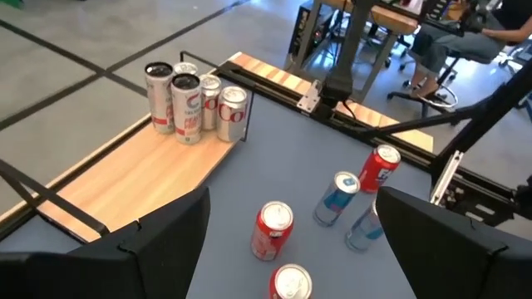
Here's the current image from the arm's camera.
How far is the blue-tabbed can at column 344, row 187 from the end effector fingertips?
[1] 748 millimeters
[2] 428 millimeters
[2] 428 millimeters
